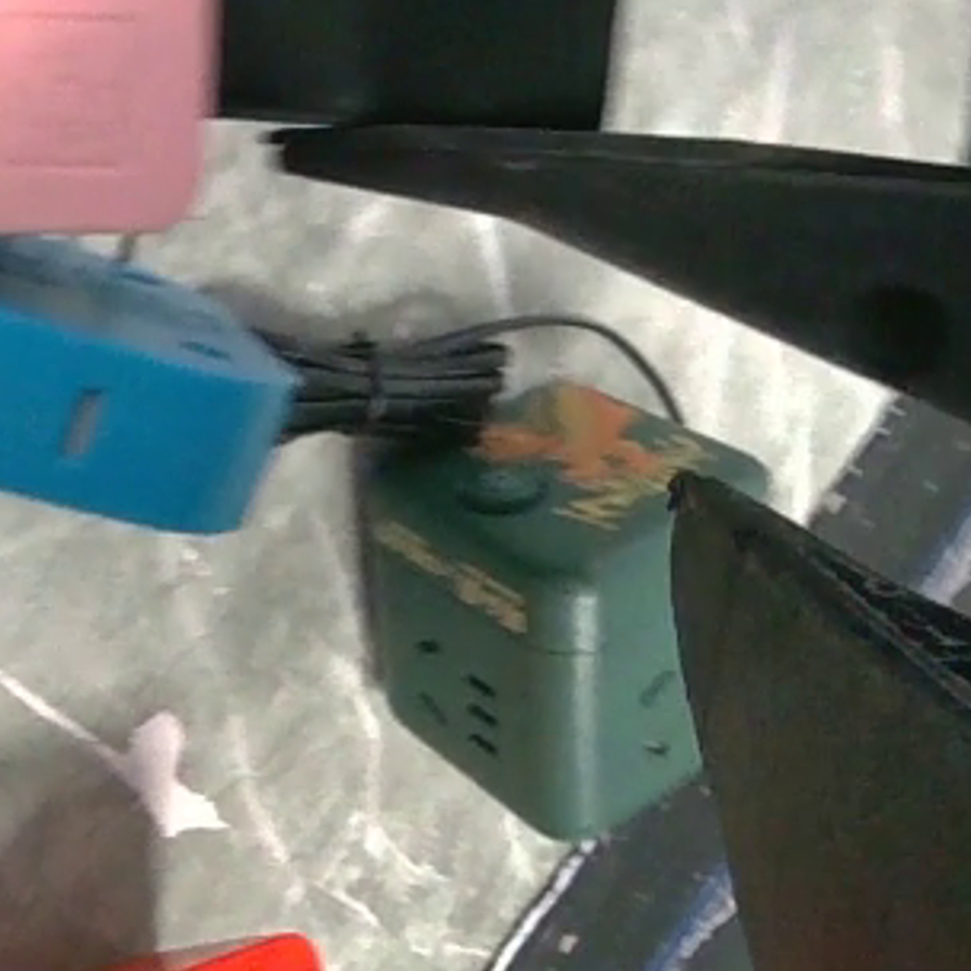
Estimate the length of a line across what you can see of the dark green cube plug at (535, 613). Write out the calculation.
Actual span: about 7.8 cm
Endpoints: (493, 794), (588, 390)
Apparent span = sqrt((588 - 493)^2 + (794 - 390)^2) = 415 px
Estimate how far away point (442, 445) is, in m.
0.258
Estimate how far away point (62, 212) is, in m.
0.120
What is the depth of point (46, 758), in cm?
23.7
